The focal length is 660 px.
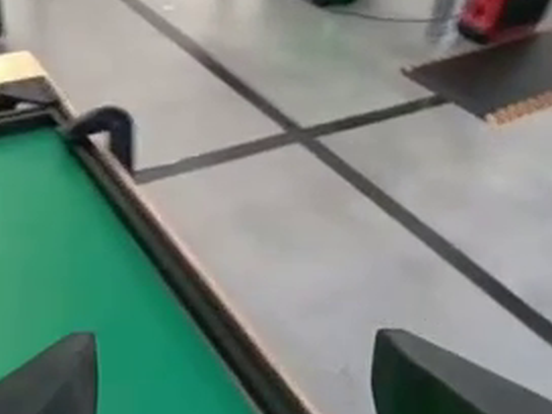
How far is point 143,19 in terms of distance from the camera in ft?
10.157

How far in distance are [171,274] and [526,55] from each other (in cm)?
298.5

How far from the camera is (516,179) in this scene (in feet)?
7.709

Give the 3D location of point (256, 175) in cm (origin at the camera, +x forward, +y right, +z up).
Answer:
(215.5, -7.0, 9.9)

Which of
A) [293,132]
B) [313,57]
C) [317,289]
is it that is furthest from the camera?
[313,57]

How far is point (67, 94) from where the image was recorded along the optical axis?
2442 mm

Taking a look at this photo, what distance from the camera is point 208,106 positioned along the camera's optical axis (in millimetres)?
2501

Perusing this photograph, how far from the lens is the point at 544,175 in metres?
2.397

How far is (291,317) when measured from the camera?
1659mm

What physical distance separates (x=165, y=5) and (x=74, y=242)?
9.552 feet

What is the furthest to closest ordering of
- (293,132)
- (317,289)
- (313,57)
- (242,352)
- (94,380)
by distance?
1. (313,57)
2. (293,132)
3. (317,289)
4. (242,352)
5. (94,380)

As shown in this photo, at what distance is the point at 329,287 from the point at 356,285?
0.074m

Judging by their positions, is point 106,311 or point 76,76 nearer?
point 106,311

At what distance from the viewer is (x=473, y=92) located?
2.828 m

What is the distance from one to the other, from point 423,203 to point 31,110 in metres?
1.626

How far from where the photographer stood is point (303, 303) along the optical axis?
1.708 meters

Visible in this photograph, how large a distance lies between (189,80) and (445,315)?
1.419 meters

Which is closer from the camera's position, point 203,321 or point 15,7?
point 203,321

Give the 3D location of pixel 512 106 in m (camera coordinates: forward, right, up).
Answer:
(2.765, 0.888, 0.379)

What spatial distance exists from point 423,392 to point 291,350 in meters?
1.511

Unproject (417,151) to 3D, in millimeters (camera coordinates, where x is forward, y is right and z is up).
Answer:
(2421, 472, 188)

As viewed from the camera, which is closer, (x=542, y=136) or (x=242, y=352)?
(x=242, y=352)

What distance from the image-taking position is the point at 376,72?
2.919 meters
